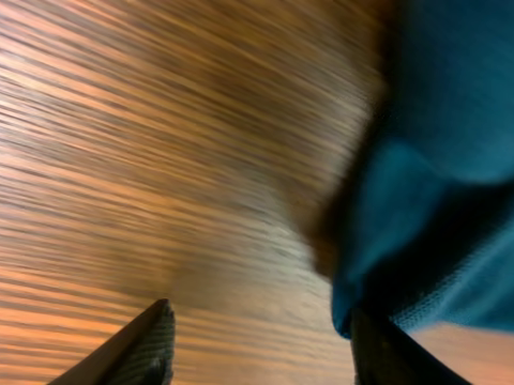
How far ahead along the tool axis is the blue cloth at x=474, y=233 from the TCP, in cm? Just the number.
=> 0.6
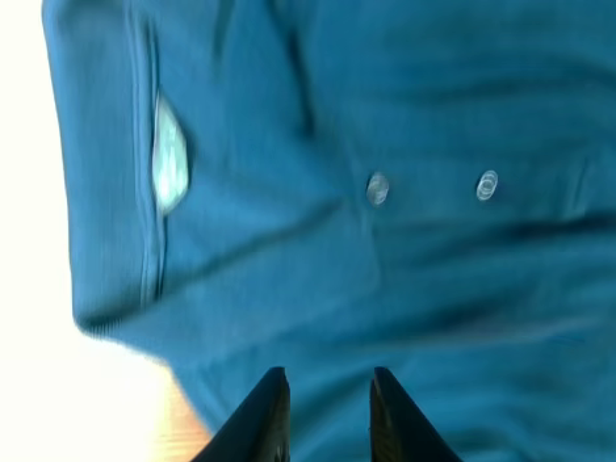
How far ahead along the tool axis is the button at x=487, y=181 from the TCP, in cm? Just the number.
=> 14.6
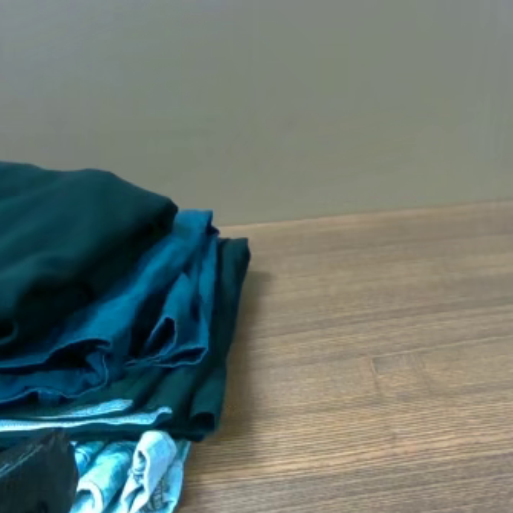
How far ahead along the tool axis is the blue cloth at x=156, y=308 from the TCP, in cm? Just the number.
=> 20.7
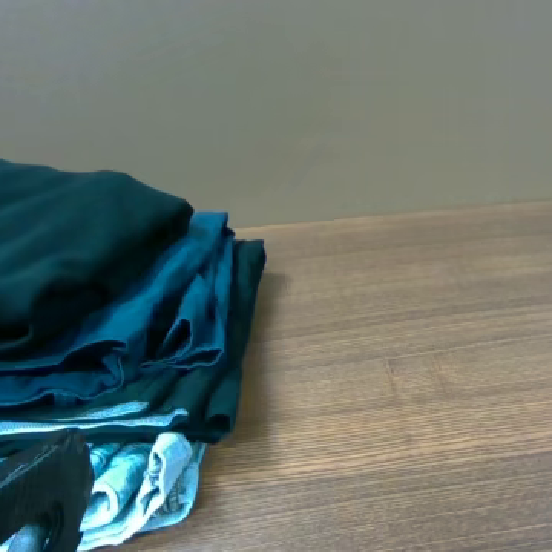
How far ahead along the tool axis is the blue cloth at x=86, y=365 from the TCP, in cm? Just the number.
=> 15.9
